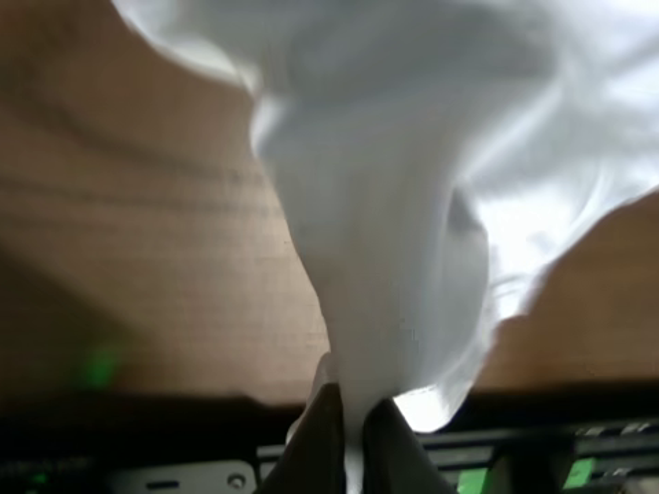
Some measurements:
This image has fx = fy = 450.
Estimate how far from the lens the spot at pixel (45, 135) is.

Around 16.1 cm.

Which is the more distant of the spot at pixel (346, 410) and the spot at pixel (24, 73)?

The spot at pixel (24, 73), it's more distant.

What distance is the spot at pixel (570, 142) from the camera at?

It's 16.2 cm away.

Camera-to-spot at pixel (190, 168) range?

Looks like 16.9 cm.

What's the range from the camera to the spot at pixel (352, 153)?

Approximately 16.2 cm.

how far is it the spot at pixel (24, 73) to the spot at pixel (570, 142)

The distance is about 19.2 cm.

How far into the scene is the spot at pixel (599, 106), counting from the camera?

Roughly 15.7 cm from the viewpoint.

